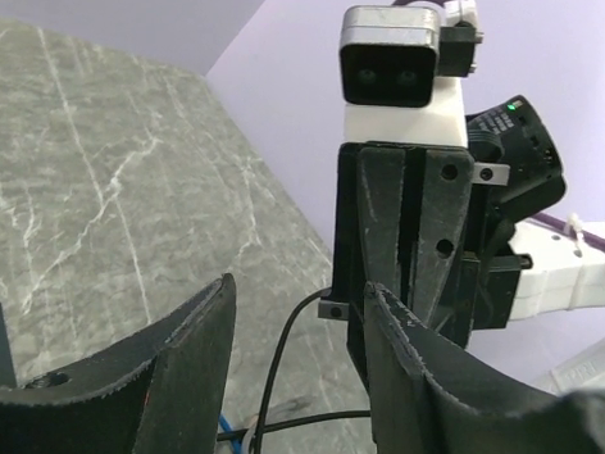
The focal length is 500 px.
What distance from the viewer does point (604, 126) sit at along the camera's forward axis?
67.8 cm

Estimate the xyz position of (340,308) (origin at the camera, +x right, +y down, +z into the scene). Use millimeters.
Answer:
(20, 42, 259)

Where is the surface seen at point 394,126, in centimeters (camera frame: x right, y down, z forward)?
(4.3, -4.7, 23.4)

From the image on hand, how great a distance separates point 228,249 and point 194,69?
463mm

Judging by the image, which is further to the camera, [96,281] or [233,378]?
[233,378]

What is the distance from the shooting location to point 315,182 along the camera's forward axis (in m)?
0.891

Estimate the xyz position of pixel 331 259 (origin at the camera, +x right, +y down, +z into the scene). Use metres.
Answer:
(0.049, 0.055, 0.845)

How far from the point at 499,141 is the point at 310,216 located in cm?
62.3

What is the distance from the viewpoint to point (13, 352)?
1.208 feet

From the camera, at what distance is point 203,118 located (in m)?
0.851

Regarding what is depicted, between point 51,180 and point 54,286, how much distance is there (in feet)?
0.432

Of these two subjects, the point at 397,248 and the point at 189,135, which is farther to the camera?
the point at 189,135

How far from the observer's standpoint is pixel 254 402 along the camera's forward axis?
504 mm

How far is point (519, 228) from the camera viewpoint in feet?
1.178

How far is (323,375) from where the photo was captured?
0.615 m

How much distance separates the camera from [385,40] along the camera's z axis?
0.203 metres

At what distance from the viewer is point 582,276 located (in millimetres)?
342

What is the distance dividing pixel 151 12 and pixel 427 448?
2.755 ft

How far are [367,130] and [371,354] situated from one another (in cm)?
13.5

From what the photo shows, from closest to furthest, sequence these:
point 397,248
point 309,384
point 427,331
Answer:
point 427,331, point 397,248, point 309,384

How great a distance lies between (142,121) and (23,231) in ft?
0.992

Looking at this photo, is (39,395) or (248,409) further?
(248,409)

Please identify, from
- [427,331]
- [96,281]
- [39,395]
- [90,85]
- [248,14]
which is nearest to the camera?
[39,395]
